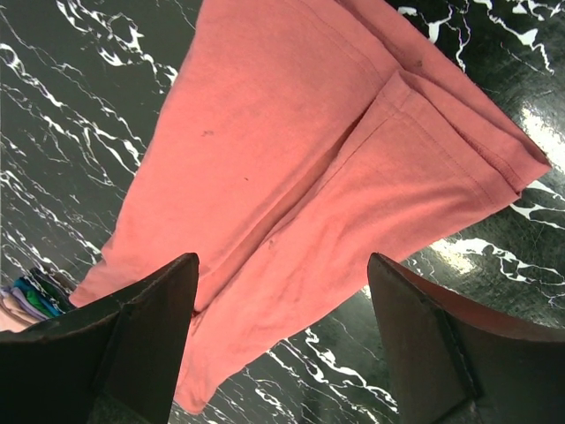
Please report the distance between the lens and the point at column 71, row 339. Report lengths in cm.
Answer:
6.3
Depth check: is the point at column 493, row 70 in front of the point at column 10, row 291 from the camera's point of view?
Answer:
Yes
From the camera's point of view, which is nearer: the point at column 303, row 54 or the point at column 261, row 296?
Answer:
point at column 303, row 54
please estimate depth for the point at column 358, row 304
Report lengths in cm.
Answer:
33.9
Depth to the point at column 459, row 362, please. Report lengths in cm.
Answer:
7.3
